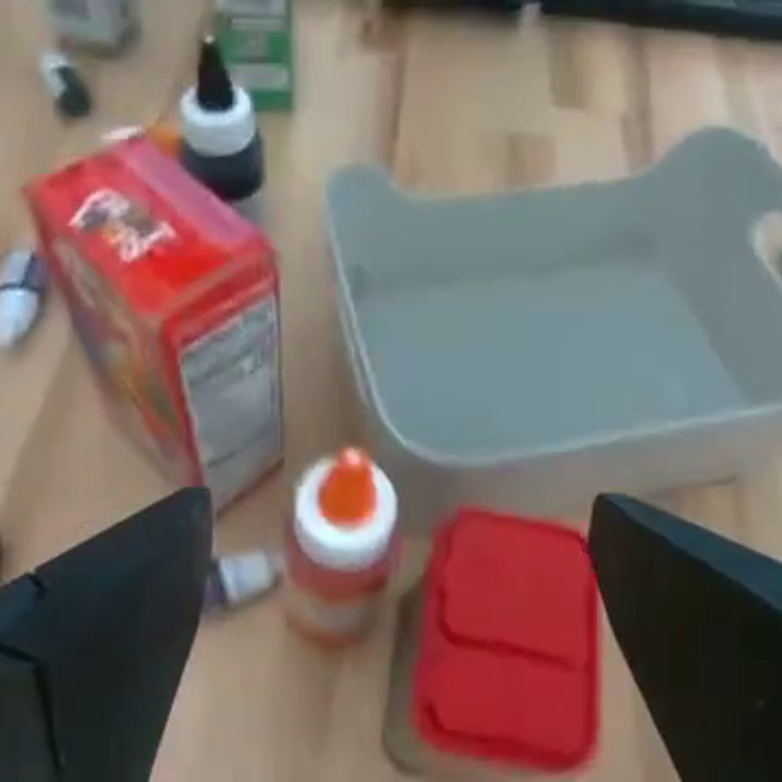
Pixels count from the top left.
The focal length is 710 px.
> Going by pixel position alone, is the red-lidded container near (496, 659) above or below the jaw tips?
below
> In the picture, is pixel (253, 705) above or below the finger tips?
below
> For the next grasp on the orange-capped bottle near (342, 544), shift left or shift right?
left
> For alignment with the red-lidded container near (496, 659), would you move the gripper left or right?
right
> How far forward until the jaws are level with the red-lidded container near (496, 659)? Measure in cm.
5
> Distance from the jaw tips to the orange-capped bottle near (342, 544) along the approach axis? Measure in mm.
61
